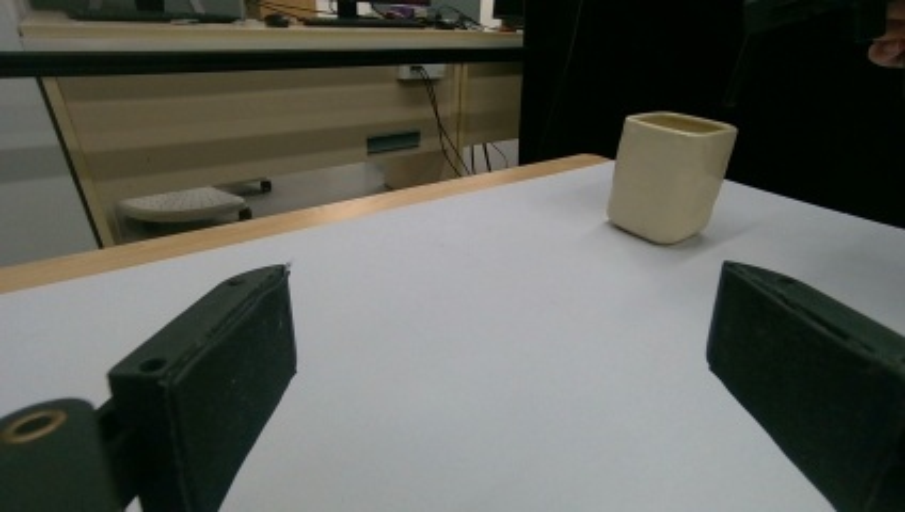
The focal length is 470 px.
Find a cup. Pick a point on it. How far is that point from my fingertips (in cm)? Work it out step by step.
Where the fingertips would meet: at (492, 286), depth ≈ 11.4 cm
Cup: at (671, 178), depth ≈ 40.8 cm
Ahead = object depth − fingertip depth = 40.8 − 11.4 = 29.4 cm
Right of the fingertips ≈ 18.3 cm
Down from the fingertips ≈ -7.7 cm
Distance = √(ahead² + right² + down²) = √(29.4² + 18.3² + (-7.7)²) = 35.5 cm
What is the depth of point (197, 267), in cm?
37.1
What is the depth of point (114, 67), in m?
0.869
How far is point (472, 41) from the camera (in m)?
1.434
